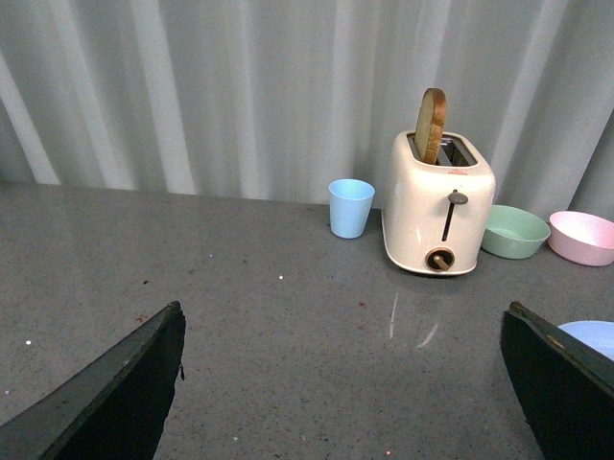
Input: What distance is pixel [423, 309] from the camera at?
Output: 0.52 m, roughly.
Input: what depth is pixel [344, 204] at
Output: About 0.63 m.
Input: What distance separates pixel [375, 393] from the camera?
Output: That's 0.40 m.
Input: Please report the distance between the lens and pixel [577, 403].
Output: Maybe 0.08 m.
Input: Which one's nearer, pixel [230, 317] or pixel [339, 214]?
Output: I'd say pixel [230, 317].
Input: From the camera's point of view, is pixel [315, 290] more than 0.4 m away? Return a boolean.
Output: True
